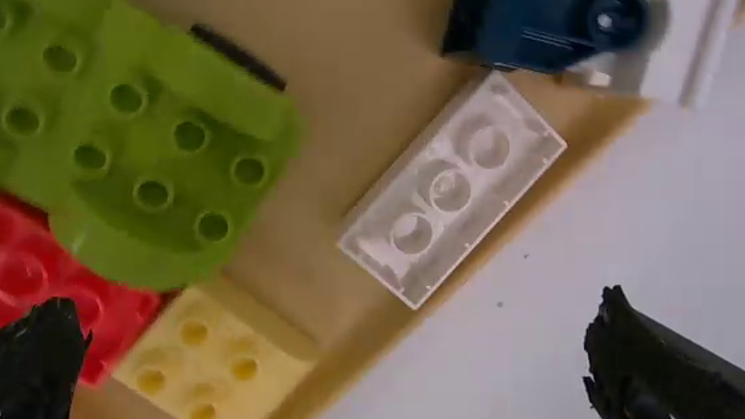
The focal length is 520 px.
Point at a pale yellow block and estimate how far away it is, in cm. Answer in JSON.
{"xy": [220, 359], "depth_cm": 13.9}
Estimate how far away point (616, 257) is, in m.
0.17
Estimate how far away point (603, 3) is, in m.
0.12
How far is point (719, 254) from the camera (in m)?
0.18
